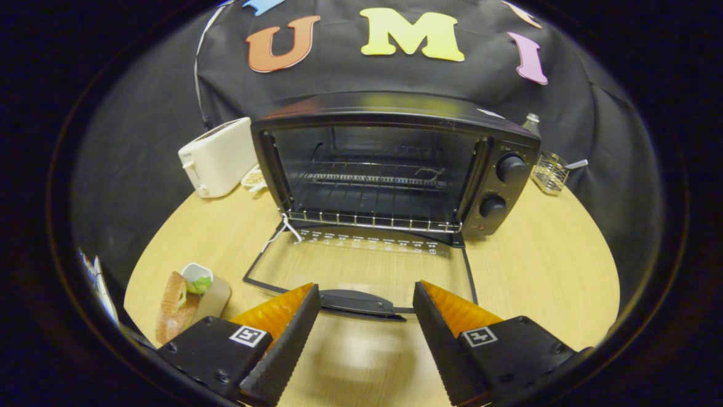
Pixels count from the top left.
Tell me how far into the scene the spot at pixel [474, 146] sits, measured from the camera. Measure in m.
0.186 metres.
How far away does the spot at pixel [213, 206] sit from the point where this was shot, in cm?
37.7 centimetres.
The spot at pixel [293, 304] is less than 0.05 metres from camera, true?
Nope.
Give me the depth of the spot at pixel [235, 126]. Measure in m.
0.371 metres.
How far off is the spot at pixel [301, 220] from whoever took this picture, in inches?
11.7 inches.
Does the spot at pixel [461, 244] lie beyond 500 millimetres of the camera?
Nope.
